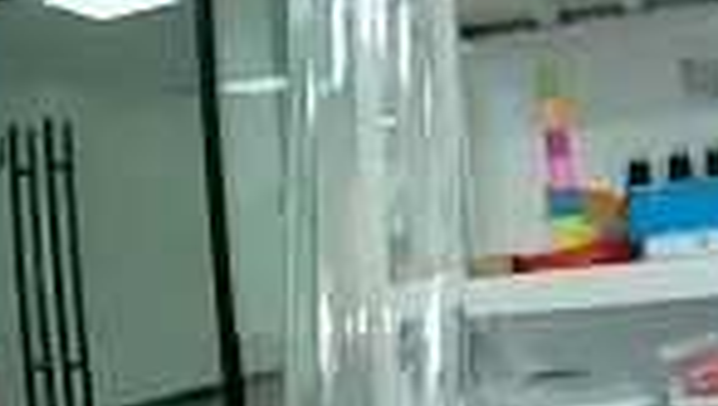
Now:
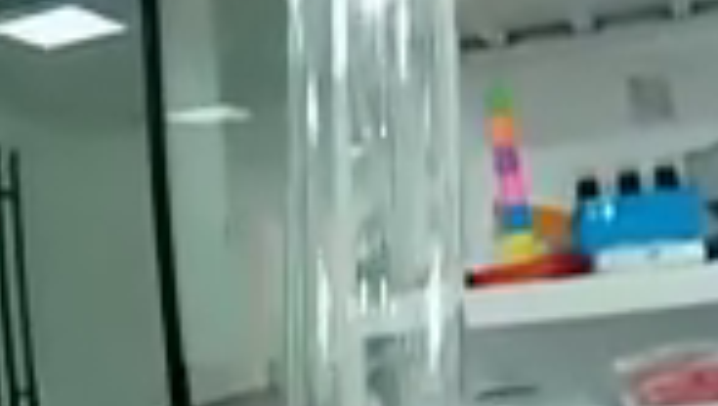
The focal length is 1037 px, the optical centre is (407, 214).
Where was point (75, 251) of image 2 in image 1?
[128, 225]
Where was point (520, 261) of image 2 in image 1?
[570, 246]
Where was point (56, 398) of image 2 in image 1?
[108, 369]
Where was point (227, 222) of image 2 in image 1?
[279, 196]
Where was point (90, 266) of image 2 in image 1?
[143, 239]
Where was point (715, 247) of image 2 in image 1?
out of view
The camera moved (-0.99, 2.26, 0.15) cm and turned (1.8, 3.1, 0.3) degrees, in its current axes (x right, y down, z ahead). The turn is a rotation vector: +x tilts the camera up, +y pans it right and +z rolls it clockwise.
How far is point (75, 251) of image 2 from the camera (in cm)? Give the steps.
Match in image 1: (128, 225)
Lens distortion: too large to triangulate
Depth ≈ 367.5 cm
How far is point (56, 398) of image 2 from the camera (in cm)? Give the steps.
Match in image 1: (108, 369)
Lens distortion: too large to triangulate
Depth ≈ 368.7 cm
